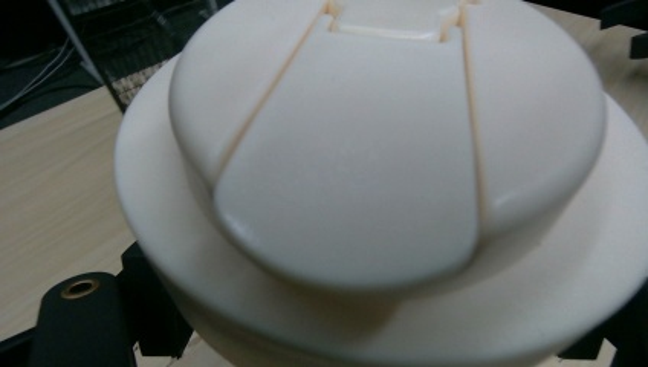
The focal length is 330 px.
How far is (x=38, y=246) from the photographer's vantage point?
0.262 m

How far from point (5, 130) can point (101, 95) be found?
3.95 inches

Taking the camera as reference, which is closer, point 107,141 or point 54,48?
point 107,141

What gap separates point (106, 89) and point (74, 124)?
0.067 m

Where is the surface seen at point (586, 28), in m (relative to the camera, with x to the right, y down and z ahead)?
(0.372, -0.220, 0.467)

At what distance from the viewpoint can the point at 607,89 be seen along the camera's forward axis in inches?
14.63

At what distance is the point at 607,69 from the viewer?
0.397 m

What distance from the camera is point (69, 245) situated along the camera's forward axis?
262 mm

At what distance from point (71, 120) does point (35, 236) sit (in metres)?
0.161

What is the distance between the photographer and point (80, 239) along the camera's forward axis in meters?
0.265

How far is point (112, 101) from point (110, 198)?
16.2 centimetres

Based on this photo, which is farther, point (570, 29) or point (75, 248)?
point (570, 29)

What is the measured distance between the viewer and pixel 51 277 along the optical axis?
24.4 cm

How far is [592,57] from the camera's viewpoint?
417 mm

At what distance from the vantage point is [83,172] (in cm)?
31.5

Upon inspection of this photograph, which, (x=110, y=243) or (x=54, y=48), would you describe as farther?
(x=54, y=48)

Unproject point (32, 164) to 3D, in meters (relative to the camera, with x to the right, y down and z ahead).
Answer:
(-0.287, -0.019, 0.324)

